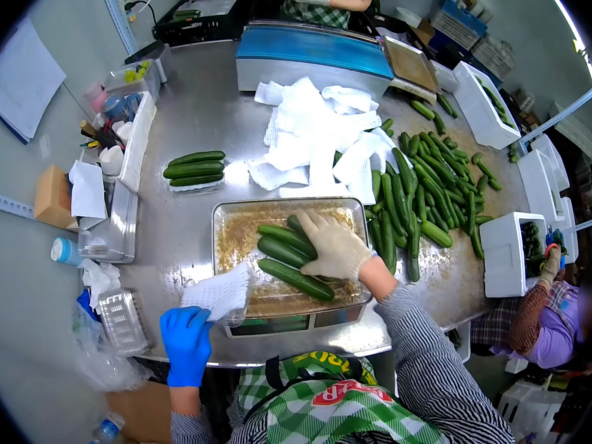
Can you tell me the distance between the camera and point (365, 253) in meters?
0.355

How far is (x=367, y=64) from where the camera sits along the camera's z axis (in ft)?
1.869

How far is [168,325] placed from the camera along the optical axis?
0.292m

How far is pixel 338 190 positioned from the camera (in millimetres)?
579

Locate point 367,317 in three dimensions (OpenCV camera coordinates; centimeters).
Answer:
(19.8, 26.1, 56.2)

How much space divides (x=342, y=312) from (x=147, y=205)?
604 millimetres

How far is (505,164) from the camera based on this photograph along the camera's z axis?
920 millimetres

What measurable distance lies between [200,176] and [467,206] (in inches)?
35.77

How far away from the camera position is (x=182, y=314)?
0.304m

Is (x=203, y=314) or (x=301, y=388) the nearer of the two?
(x=301, y=388)

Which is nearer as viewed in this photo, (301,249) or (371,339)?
(301,249)

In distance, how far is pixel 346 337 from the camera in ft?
1.779

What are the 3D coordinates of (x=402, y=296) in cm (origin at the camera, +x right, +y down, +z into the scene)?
(17.2, 11.9, 32.4)

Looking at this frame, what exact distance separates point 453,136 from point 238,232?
3.268 feet

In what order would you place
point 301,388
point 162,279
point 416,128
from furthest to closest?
point 416,128
point 162,279
point 301,388

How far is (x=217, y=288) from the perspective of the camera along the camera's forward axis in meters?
0.365

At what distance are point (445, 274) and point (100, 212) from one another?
3.260 feet

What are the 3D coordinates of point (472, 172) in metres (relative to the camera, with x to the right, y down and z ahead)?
(0.822, -0.235, 0.800)

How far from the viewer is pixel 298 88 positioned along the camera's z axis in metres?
0.590

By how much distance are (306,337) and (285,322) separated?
95mm

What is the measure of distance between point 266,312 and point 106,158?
56.6 centimetres

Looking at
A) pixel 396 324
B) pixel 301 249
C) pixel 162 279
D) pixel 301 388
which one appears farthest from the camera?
pixel 162 279

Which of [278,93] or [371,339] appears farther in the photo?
[278,93]
